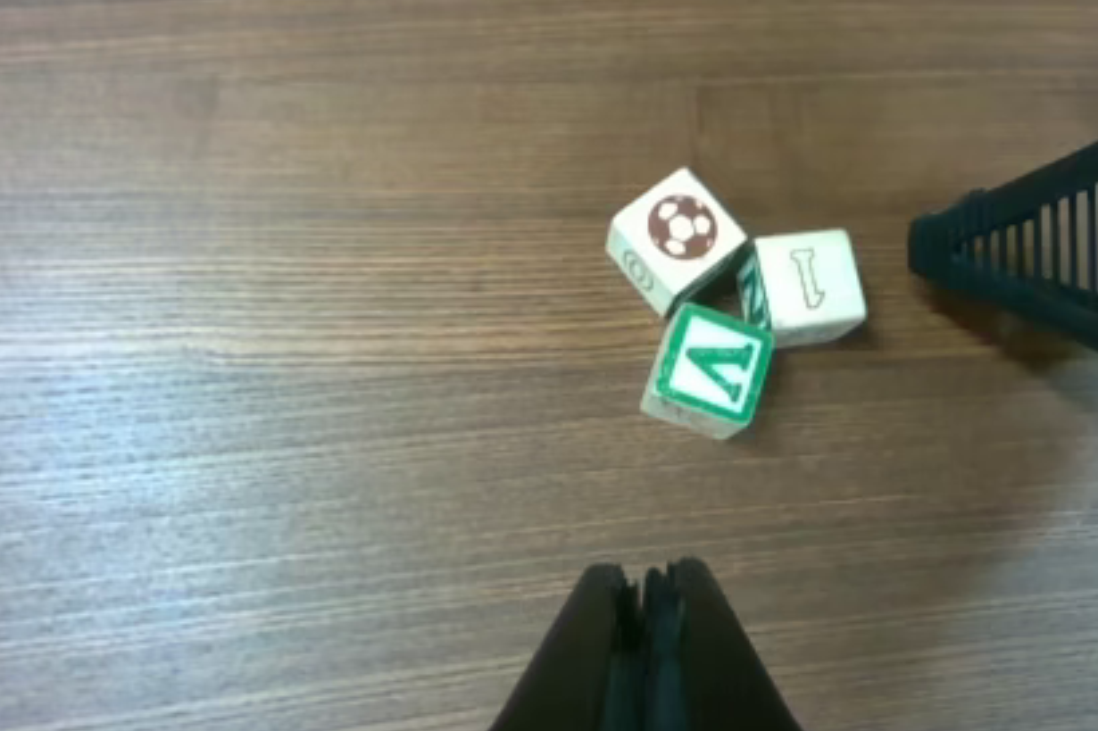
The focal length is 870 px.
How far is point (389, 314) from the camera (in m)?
0.275
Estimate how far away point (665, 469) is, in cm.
27.1
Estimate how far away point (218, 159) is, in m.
0.283
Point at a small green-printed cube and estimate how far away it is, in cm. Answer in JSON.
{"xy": [716, 352], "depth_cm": 25.2}
